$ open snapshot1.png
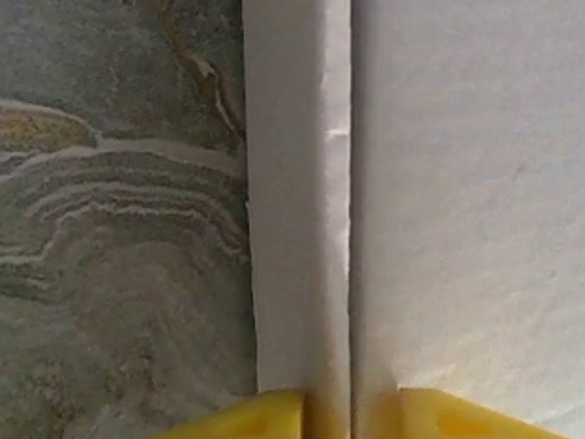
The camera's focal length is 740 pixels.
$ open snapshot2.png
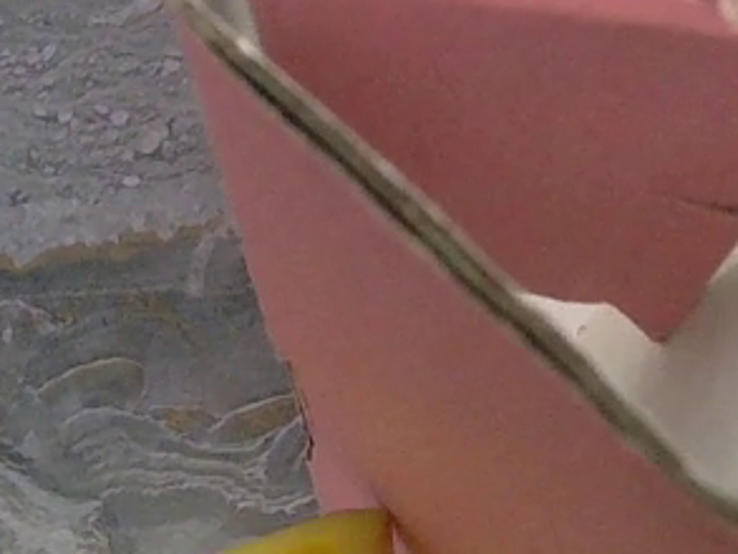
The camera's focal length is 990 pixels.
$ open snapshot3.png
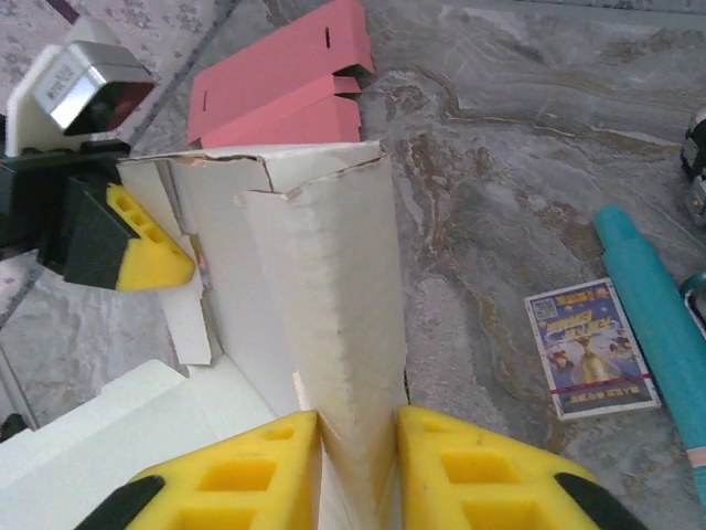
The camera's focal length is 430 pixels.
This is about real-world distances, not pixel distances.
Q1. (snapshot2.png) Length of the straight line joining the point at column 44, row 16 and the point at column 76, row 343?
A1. 2.6 inches

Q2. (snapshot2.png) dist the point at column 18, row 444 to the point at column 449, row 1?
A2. 5.4 inches

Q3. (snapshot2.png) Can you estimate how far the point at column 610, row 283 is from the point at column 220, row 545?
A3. 4.4 inches

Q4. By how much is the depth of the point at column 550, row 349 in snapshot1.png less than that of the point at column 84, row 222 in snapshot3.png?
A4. 4.6 inches

